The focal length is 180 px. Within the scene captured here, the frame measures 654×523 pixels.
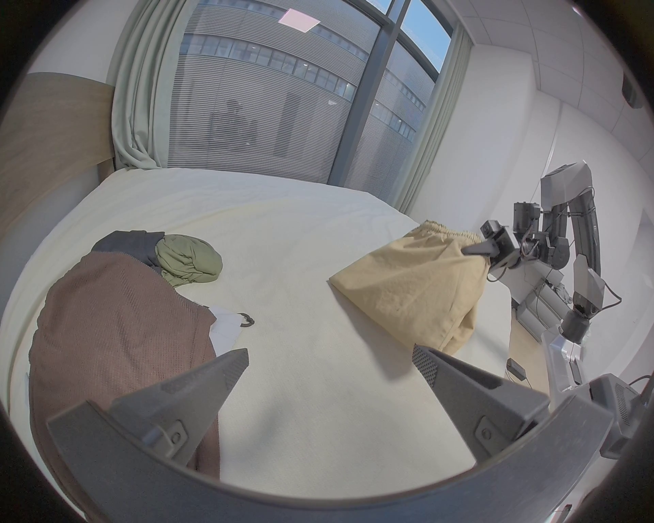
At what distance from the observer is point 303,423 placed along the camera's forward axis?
0.502 feet

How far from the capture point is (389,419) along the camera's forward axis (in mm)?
175

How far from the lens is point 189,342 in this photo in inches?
6.15

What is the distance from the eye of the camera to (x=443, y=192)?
1.655 meters

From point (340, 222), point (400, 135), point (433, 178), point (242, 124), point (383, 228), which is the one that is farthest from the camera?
point (433, 178)

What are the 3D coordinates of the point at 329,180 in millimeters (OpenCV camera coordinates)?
(11, -733, 1492)

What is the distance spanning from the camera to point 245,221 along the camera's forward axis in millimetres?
456

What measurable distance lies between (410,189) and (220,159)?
1.828 m

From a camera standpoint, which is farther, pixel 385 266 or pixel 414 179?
pixel 414 179

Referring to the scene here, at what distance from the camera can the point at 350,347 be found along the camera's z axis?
0.845 feet

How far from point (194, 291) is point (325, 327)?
0.732 ft

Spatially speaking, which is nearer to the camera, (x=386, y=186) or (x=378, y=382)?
(x=378, y=382)

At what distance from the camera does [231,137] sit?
90.8 cm

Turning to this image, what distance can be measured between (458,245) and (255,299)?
351mm

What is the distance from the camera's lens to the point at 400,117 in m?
1.336

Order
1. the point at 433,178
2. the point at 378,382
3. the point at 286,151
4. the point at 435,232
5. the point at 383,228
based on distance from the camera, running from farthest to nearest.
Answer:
the point at 433,178 > the point at 286,151 > the point at 383,228 > the point at 435,232 > the point at 378,382

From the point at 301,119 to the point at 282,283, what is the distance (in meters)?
1.328

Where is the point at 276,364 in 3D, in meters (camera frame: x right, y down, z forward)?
(-0.067, 0.131, 0.203)

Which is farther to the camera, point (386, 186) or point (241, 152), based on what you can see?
point (386, 186)

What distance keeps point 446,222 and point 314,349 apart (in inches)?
79.99

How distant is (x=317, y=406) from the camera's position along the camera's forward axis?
17.4 cm

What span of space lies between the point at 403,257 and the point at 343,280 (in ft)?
0.401

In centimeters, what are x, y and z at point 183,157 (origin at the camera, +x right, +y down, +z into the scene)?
(-90.9, -66.2, 79.9)
